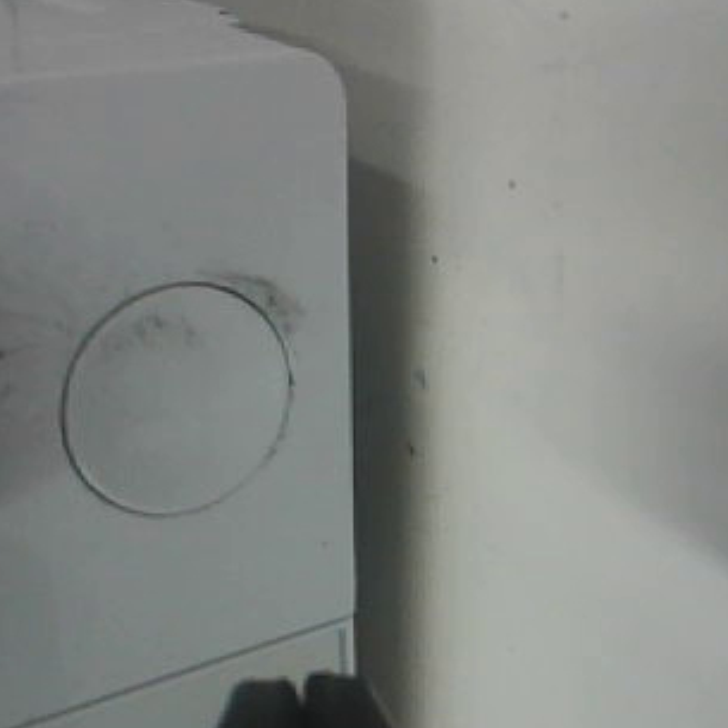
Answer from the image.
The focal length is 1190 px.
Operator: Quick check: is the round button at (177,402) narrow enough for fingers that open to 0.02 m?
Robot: nope
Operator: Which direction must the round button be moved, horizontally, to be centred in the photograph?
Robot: right
